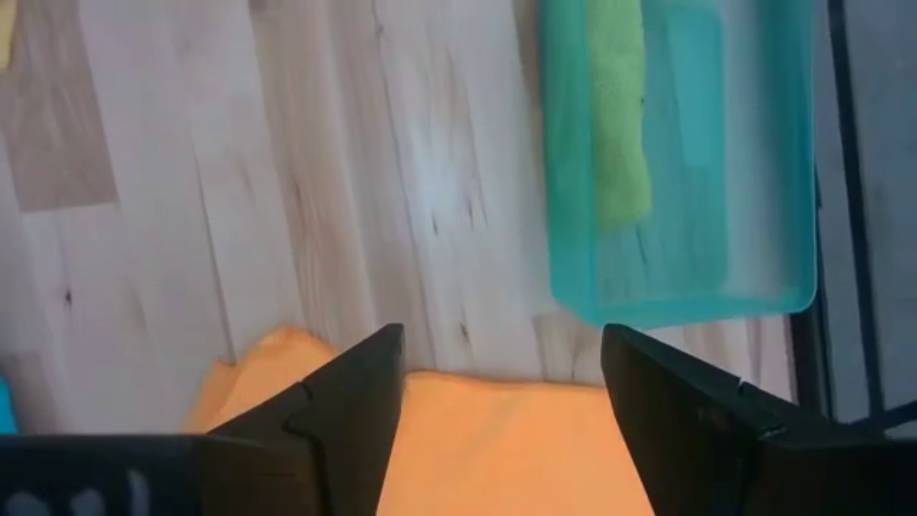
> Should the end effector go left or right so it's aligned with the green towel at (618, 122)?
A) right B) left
A
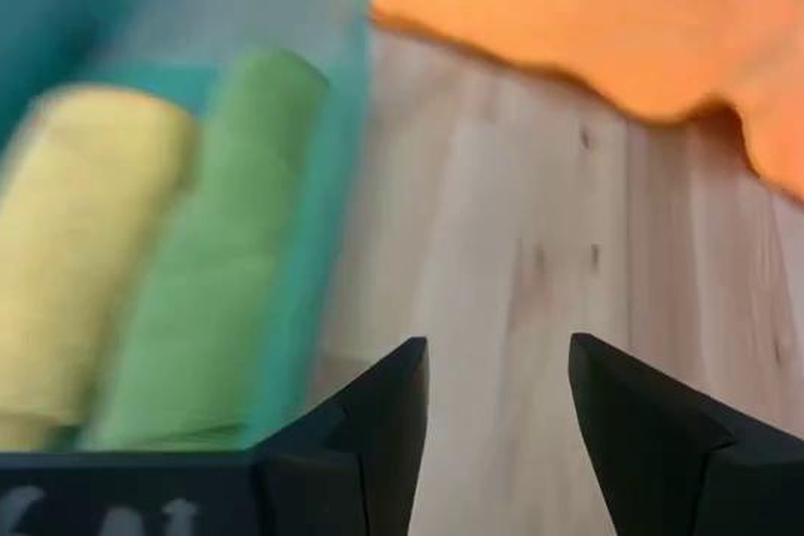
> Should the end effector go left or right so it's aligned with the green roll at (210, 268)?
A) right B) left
B
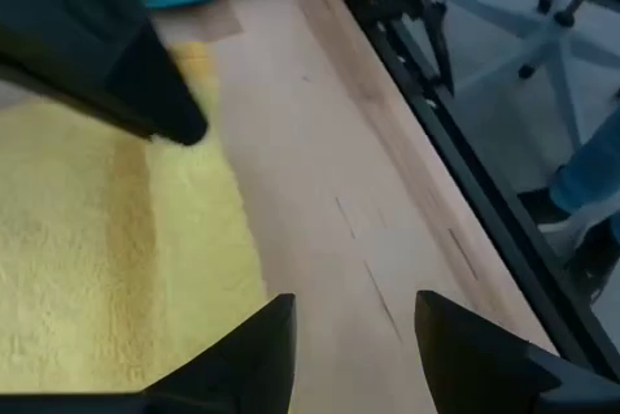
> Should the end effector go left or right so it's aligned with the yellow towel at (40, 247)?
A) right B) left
B
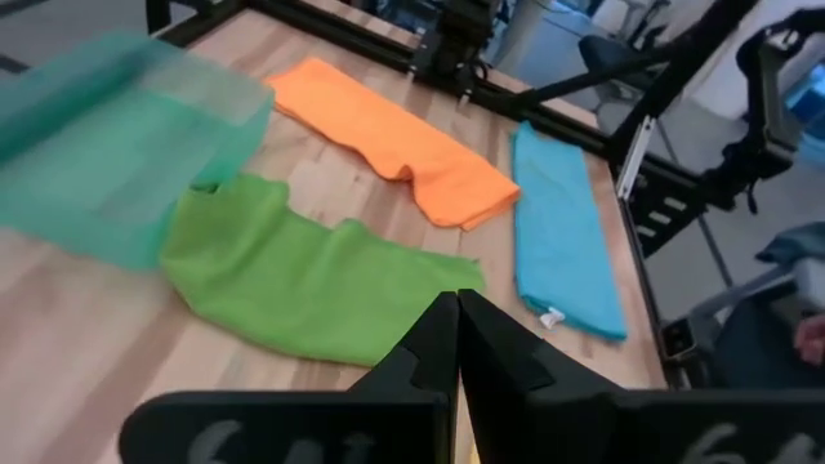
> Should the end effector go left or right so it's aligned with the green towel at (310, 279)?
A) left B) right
A
